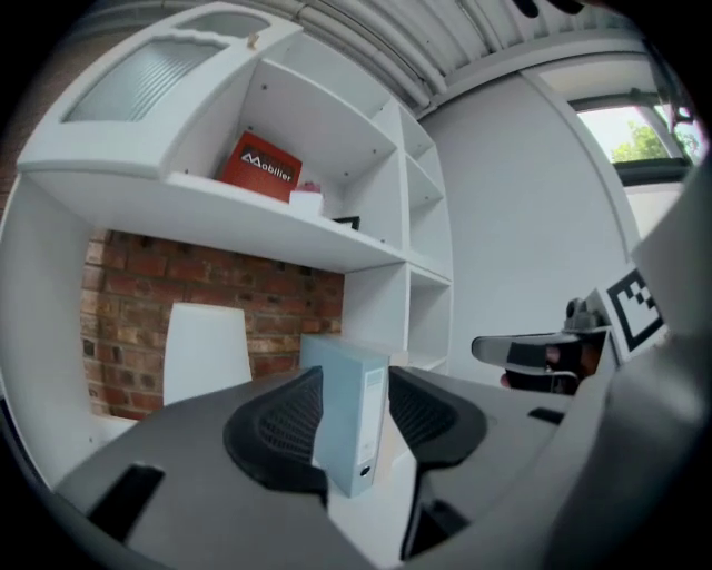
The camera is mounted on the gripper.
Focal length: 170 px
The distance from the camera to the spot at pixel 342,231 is 24.6 centimeters.
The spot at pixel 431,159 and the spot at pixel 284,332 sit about 90.3 centimeters from each other.
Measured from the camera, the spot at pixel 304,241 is 27.8 centimeters away.
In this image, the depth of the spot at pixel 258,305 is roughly 43.1 centimeters.
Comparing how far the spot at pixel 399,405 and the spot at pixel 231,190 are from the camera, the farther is the spot at pixel 231,190.
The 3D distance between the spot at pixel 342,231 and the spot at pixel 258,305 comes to 34.0 centimeters.
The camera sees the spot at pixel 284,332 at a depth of 47.1 centimeters.
